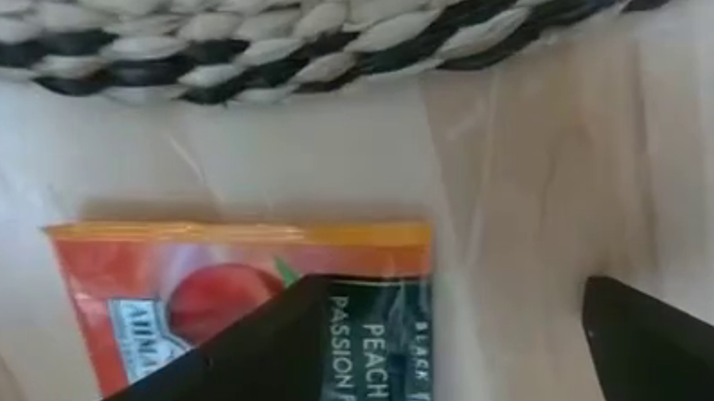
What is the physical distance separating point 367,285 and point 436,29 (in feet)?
0.16

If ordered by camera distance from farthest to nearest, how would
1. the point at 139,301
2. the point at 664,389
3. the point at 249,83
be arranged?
the point at 139,301
the point at 249,83
the point at 664,389

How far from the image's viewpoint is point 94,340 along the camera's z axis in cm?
12.8

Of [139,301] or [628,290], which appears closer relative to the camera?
[628,290]

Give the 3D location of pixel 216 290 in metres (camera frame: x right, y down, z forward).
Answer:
(-0.027, 0.018, 0.118)

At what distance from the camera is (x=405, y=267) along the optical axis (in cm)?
10.6

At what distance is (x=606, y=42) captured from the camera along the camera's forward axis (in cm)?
8.7

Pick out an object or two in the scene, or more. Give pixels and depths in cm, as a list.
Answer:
- red-orange sachet (222,295): 11.8 cm

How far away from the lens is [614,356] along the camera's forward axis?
0.09 meters

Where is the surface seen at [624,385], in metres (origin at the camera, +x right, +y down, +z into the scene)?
(0.042, 0.029, 0.088)

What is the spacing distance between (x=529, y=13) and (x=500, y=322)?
2.22 inches

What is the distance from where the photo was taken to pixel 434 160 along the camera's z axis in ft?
0.33

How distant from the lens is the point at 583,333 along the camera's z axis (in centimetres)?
10.6

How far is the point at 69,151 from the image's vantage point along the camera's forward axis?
11.6 centimetres

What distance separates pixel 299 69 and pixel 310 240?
0.105ft

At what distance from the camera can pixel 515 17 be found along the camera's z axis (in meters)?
0.09

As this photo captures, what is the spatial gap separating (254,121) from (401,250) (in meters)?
0.04

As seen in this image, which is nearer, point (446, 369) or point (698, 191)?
point (698, 191)
